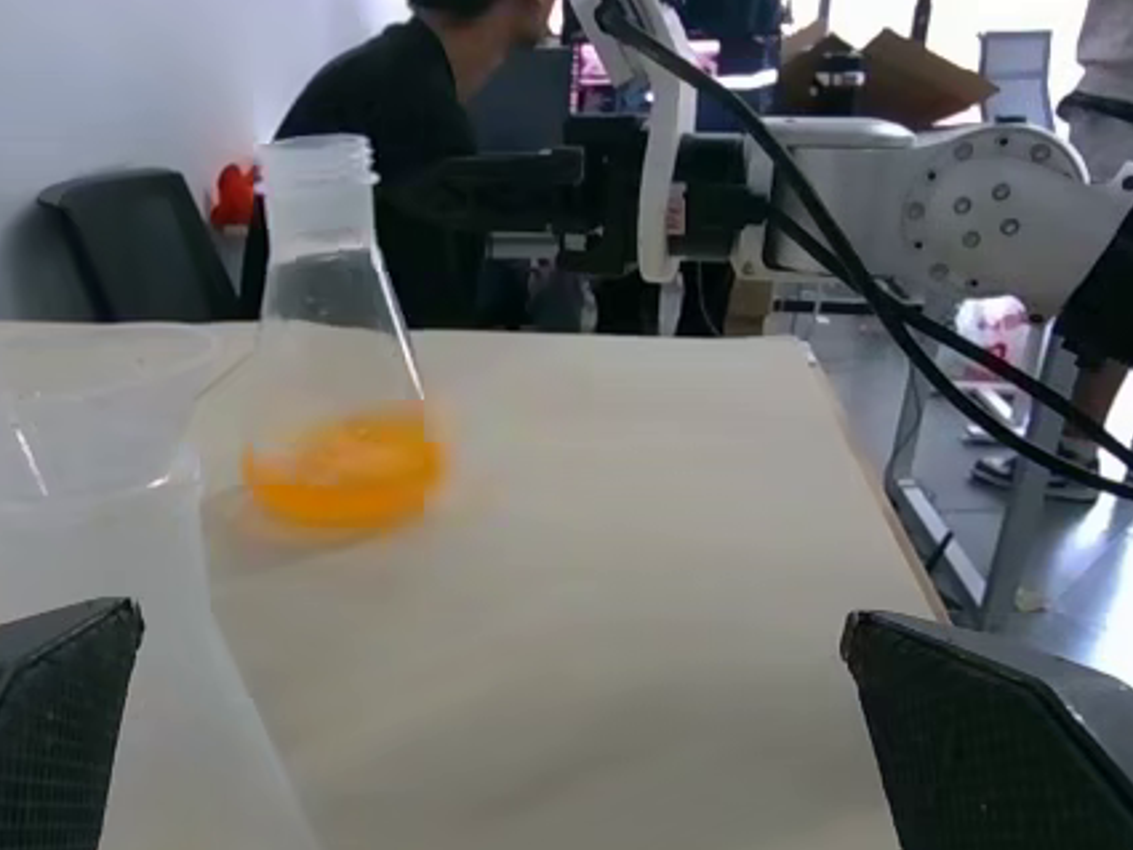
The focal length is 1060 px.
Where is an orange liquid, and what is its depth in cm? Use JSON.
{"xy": [366, 470], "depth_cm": 43.0}
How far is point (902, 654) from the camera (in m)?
0.090
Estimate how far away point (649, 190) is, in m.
0.356
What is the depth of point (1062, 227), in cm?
32.3
